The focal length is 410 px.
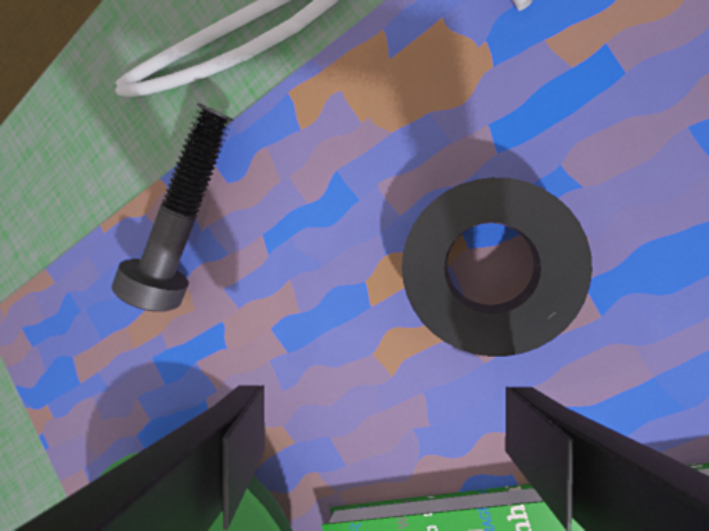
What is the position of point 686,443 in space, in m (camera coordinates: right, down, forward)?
(0.118, 0.063, 0.145)

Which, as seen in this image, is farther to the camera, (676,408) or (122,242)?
(122,242)

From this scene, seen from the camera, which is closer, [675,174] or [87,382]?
[675,174]

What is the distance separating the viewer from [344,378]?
181 mm

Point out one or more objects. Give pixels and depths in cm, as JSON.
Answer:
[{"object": "bolt", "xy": [173, 221], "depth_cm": 17.5}]

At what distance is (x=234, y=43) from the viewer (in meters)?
0.185

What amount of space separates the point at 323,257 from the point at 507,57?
0.106 metres

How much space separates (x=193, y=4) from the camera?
190 mm

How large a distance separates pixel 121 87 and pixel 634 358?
0.250 metres

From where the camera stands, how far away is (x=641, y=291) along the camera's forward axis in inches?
5.72

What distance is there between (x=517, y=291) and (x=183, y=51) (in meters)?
0.180

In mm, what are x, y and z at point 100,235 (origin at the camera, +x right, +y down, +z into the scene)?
(-134, -16, 214)

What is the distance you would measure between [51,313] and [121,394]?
63 mm

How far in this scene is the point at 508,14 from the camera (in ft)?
0.494

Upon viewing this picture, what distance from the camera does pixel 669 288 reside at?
14.3cm

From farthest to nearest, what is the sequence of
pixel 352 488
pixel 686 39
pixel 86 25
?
pixel 86 25 > pixel 352 488 > pixel 686 39

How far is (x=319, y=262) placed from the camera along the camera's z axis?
18.0 centimetres

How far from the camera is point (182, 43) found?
18.5cm
